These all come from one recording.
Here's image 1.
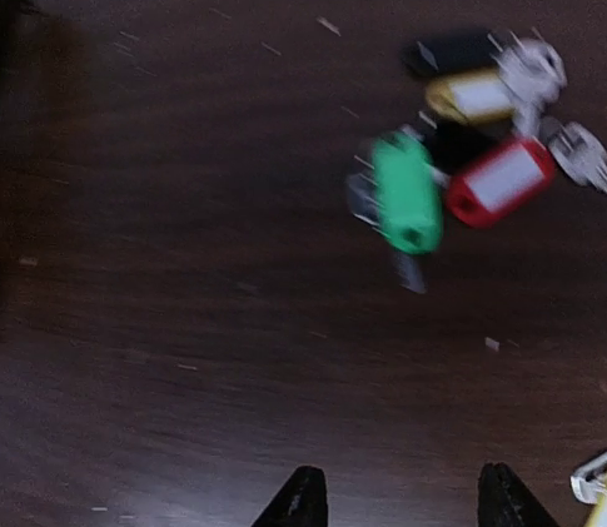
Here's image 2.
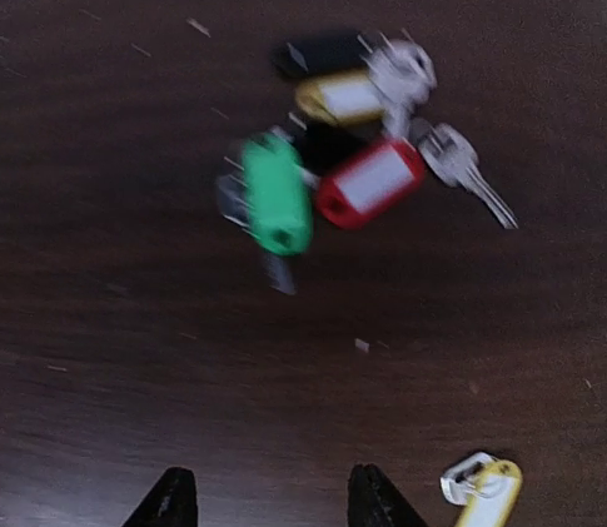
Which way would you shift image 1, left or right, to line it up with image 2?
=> left
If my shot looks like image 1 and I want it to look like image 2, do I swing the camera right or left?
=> right
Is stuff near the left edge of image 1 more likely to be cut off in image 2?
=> yes
